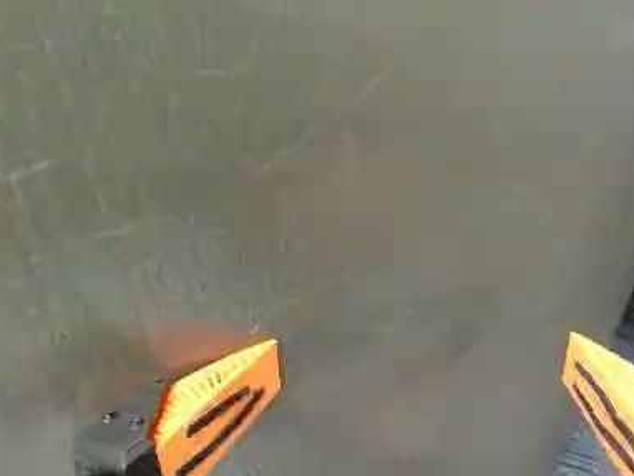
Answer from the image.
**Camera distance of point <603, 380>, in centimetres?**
12.4 centimetres from the camera.

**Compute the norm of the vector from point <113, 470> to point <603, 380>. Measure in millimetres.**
About 156 millimetres apart.

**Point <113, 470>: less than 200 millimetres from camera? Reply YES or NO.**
YES.

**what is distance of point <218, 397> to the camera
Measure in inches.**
It's 6.0 inches away.

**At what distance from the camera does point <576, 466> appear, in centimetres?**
Roughly 84.5 centimetres.

